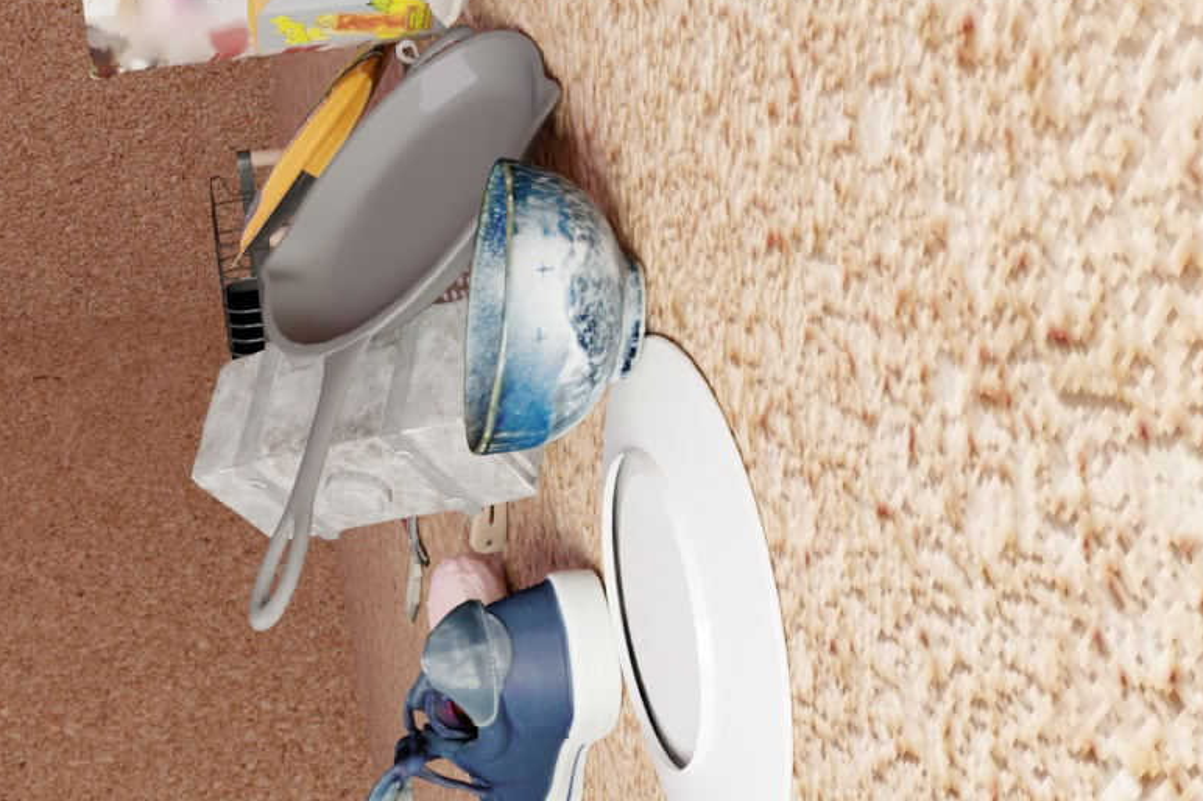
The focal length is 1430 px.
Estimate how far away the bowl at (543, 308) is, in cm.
55.3
